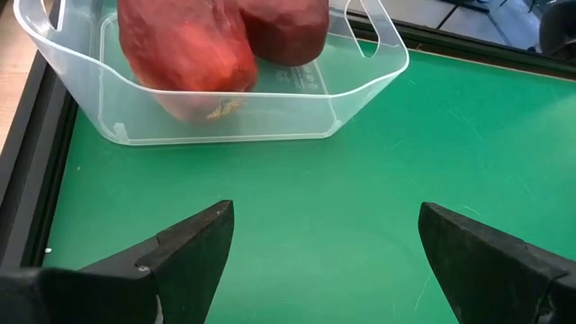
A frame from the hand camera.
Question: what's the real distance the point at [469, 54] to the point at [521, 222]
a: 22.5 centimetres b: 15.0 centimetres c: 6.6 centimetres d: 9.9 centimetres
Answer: a

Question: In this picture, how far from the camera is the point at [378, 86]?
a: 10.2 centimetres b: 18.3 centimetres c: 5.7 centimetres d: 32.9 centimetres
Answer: b

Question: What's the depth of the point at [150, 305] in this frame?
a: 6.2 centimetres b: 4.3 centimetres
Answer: a

